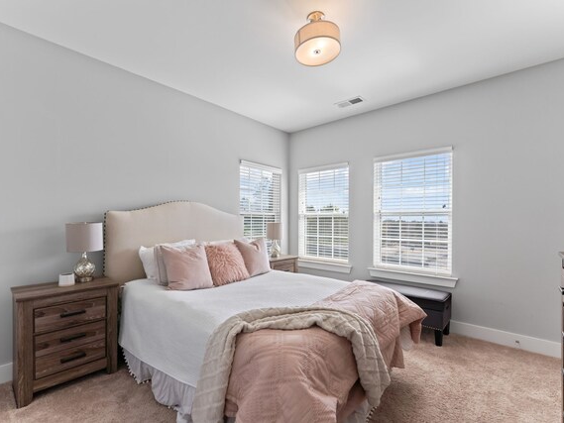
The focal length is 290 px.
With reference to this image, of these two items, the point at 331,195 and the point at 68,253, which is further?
the point at 331,195

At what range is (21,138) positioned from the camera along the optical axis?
234 cm

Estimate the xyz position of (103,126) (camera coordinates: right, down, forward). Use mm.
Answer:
(-1753, -836, 2798)

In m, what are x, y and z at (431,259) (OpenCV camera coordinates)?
(1.81, 0.58, 3.54)

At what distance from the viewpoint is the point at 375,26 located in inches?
90.1

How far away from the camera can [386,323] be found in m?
2.01

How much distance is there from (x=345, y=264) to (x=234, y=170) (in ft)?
6.97

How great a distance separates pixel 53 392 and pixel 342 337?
219cm

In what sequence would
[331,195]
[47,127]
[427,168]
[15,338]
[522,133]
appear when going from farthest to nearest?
[331,195] > [427,168] > [522,133] > [47,127] > [15,338]

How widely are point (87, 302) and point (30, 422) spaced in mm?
774

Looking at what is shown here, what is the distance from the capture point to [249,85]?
3.28 meters

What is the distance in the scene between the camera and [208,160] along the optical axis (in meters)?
3.77

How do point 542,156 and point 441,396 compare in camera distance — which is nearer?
point 441,396

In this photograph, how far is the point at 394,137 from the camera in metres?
3.85

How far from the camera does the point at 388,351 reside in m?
2.02

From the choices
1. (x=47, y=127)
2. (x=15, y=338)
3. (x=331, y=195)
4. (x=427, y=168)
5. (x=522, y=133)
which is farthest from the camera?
(x=331, y=195)

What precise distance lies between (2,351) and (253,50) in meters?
3.25

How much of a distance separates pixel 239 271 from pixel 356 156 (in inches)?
96.2

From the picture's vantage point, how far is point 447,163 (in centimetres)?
345

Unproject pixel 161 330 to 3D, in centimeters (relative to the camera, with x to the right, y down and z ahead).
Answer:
(-85, 84, 202)

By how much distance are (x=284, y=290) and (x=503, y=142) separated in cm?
276

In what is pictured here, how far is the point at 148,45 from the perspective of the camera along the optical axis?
2521mm
